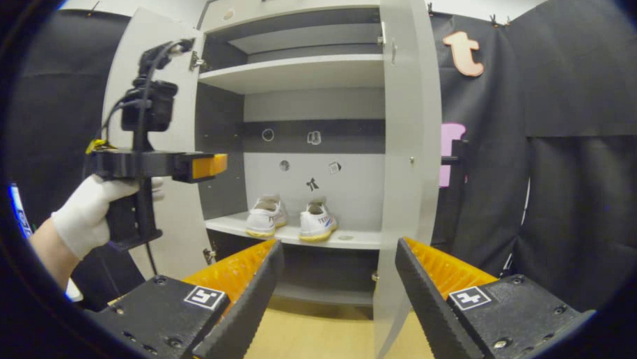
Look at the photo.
- the spot at pixel (476, 146) distance from viewpoint: 80 cm
- camera depth of the spot at pixel (223, 141): 66 cm
- the spot at pixel (413, 275) depth value: 11 cm
- the spot at pixel (197, 196) depth estimate: 53 cm
- more remote of the spot at pixel (276, 2) and the spot at pixel (227, 263): The spot at pixel (276, 2)
- est. distance the spot at pixel (413, 275) to the spot at pixel (227, 263): 11 cm
